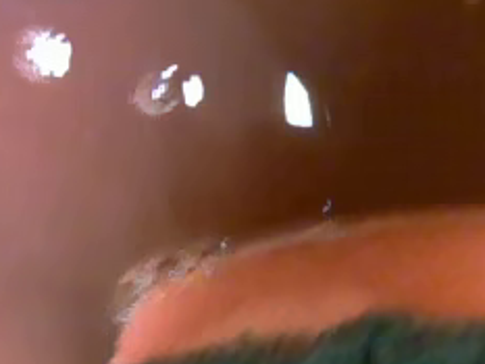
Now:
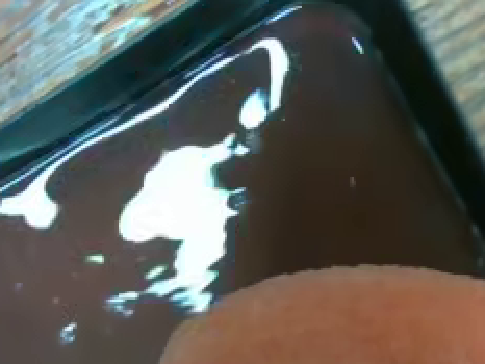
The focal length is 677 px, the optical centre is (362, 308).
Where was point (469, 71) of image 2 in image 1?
out of view
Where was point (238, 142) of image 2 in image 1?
out of view
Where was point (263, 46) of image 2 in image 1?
out of view
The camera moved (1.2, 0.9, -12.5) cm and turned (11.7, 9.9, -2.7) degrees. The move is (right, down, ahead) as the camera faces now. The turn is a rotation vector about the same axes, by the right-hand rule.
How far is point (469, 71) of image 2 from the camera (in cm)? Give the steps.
In image 1: out of view, so can't triangulate
Estimated depth ~ 20.5 cm
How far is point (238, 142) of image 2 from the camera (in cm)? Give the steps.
In image 1: out of view, so can't triangulate
Estimated depth ~ 19.9 cm
